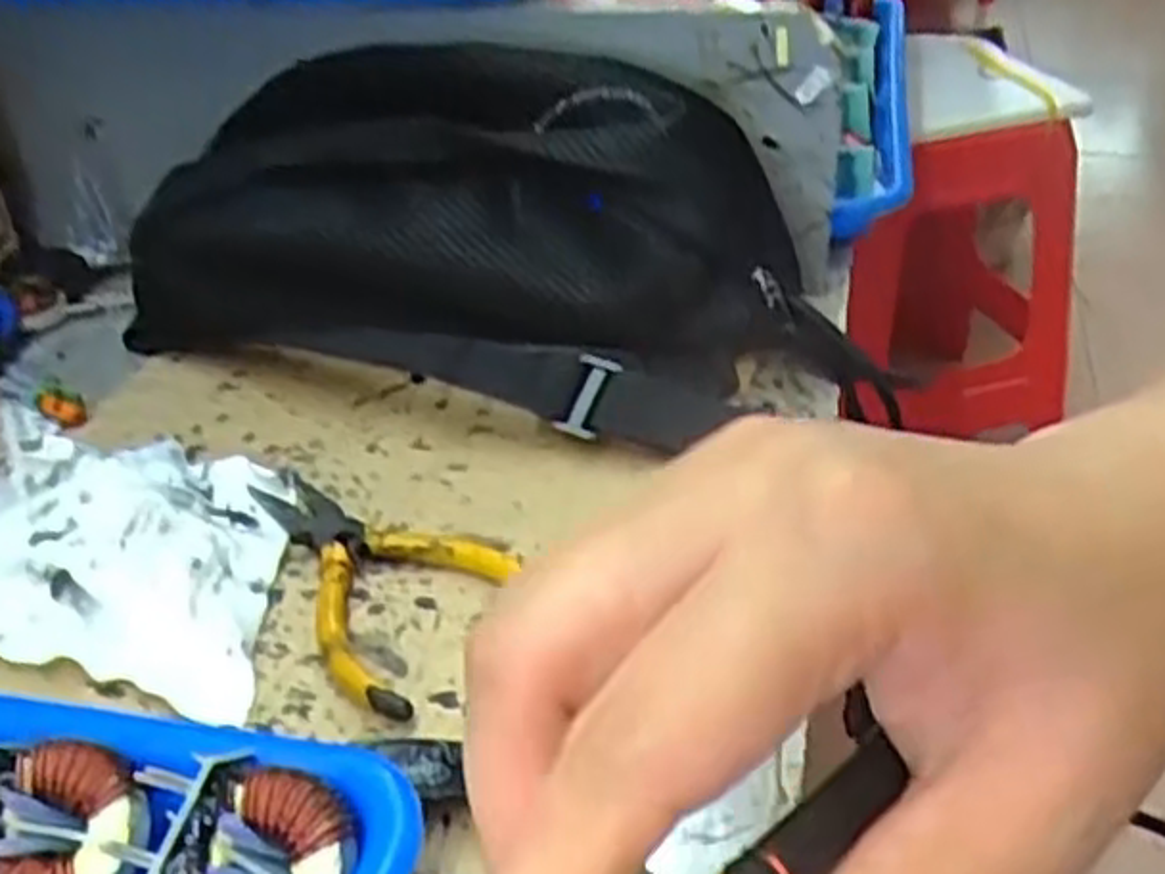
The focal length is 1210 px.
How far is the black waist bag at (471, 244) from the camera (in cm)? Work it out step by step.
Edges: (133, 233), (911, 384)
Real span ≈ 31.9 cm
Span in the image = √((911 − 133)² + (384 − 233)²) = 793 px
Distance = focal length × real span ÷ span in the image = 1210 × 31.9 ÷ 793 = 48.7 cm
